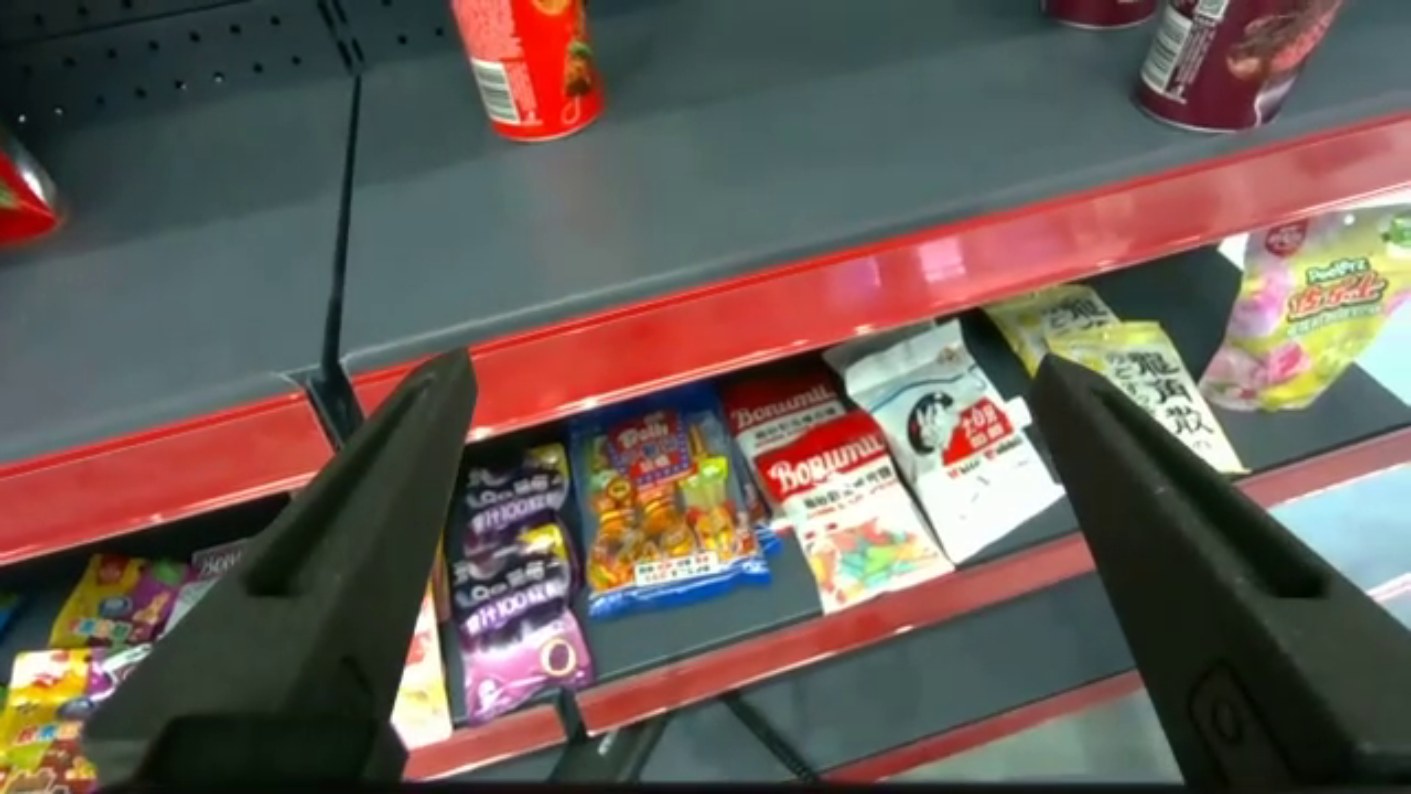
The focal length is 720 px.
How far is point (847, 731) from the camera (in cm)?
96.2
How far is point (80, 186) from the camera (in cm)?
42.4
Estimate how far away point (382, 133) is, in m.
0.43
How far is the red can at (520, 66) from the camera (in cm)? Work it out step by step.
True size: about 6.3 cm
Endpoints: (474, 76), (591, 52)
Apparent size = sqrt((591 - 474)^2 + (76 - 52)^2) = 119 px
Distance from the camera = focal length * true size / apparent size = 720 * 6.3 / 119 = 38.1 cm
